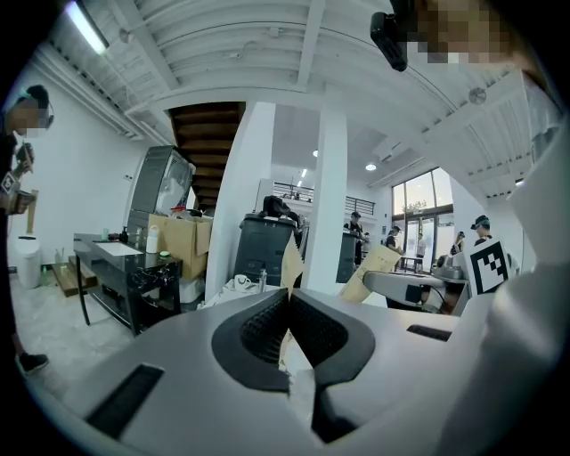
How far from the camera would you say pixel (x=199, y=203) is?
2961 mm
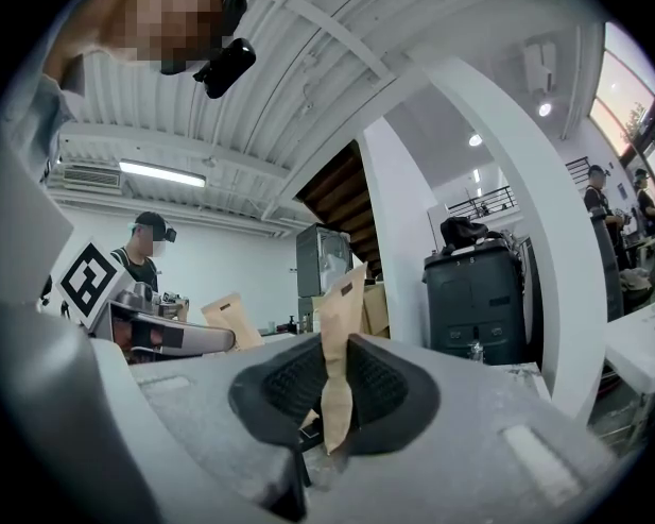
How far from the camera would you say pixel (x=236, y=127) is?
1292 mm
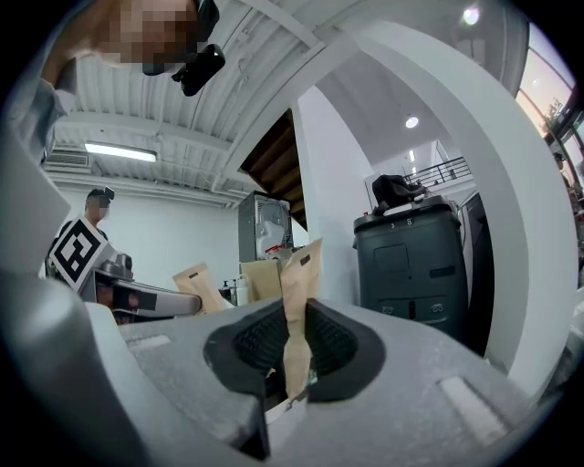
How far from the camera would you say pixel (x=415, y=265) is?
486 mm
